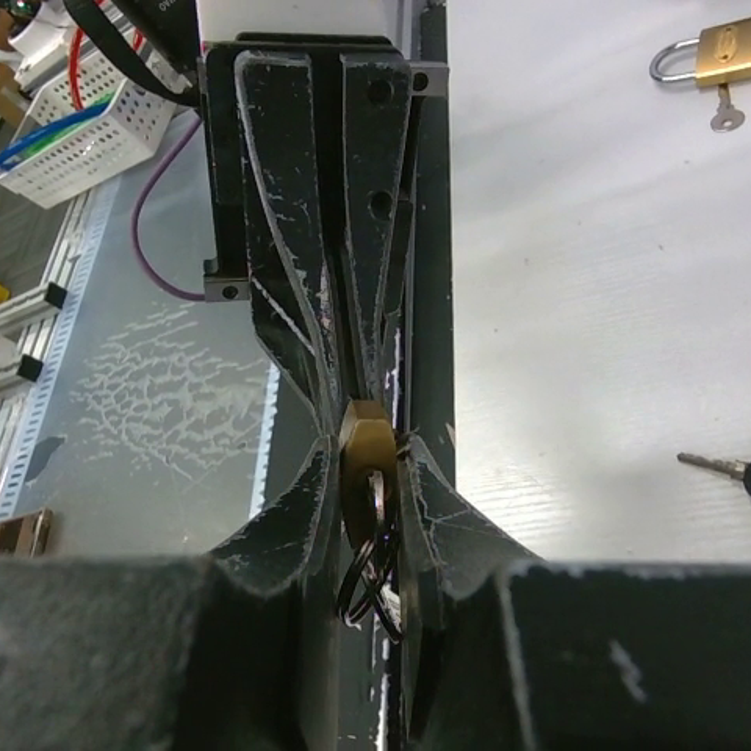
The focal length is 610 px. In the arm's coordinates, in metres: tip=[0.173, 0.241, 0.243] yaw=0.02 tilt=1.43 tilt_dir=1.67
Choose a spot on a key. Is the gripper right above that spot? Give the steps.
Key: pixel (729, 116)
Spot straight below the gripper: (372, 446)
Error right in the picture ≈ 0.148 m
Error up in the picture ≈ 0.294 m
Picture right, in the arm's axes = (cos(yaw), sin(yaw)) = (cos(0.02), sin(0.02)) = (1.000, 0.020)
Picture up, in the arm's axes = (-sin(yaw), cos(yaw)) = (-0.020, 1.000)
Move = error right × picture right + error up × picture up = 0.148 × (1.000, 0.020) + 0.294 × (-0.020, 1.000) = (0.142, 0.297) m
New position = tip + move = (0.173, 0.241) + (0.142, 0.297) = (0.315, 0.538) m
Distance to move = √(0.142² + 0.297²) = 0.329 m
Lined up (within 0.02 m)? 0.329 ≥ 0.02, so no
